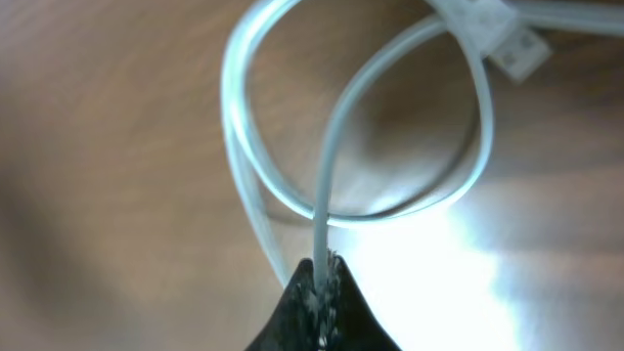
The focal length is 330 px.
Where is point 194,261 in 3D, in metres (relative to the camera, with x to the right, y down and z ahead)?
(-0.064, 0.047, 0.181)

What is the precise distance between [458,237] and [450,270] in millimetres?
15

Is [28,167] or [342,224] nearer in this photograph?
[342,224]

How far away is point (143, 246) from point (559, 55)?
21.0 cm

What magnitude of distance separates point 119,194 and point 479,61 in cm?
18.7

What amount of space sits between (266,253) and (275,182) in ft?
0.128

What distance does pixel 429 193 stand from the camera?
122 millimetres

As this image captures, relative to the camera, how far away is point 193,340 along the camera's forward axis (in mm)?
207

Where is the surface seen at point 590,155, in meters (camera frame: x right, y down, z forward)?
(0.085, -0.006, 0.100)

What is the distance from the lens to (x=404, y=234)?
0.131 metres

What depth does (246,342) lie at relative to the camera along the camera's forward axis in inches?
7.43

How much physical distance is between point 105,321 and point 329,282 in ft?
0.778

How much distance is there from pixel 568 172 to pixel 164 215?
17.8 centimetres

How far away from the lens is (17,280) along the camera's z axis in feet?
0.875

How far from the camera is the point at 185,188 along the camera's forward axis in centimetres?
16.5

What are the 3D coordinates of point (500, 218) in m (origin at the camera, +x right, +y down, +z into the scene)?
(0.066, 0.015, 0.115)

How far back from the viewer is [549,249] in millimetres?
113

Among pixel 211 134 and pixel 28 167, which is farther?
pixel 28 167

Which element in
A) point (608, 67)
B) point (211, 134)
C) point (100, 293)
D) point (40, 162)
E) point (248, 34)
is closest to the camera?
point (608, 67)

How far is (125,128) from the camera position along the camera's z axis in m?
0.167

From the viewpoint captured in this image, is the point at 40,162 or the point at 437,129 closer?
the point at 437,129

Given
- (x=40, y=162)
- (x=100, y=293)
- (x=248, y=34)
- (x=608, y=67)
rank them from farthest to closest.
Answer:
(x=100, y=293), (x=40, y=162), (x=248, y=34), (x=608, y=67)

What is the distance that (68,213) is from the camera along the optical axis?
0.690ft
